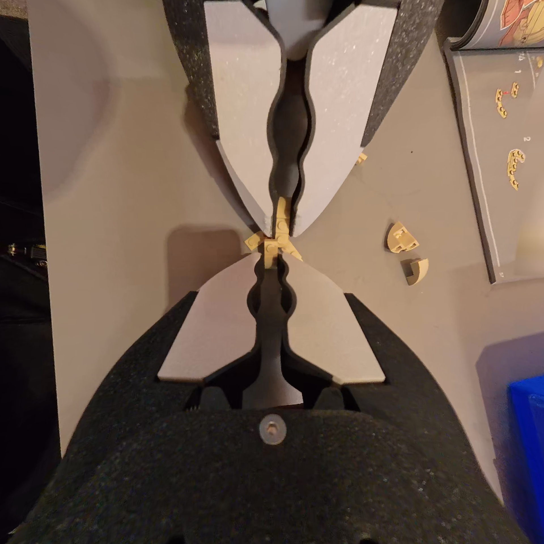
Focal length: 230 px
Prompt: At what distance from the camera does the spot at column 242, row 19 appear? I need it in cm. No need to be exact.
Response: Roughly 8 centimeters.

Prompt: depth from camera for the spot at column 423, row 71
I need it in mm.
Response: Roughly 182 millimeters.

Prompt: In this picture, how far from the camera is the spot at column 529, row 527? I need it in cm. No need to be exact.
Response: Roughly 16 centimeters.

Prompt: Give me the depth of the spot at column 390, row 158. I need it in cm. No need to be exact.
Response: Roughly 17 centimeters.

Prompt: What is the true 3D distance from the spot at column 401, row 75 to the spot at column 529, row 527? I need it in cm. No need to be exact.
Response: Roughly 29 centimeters.

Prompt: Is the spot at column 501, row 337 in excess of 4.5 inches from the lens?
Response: Yep.

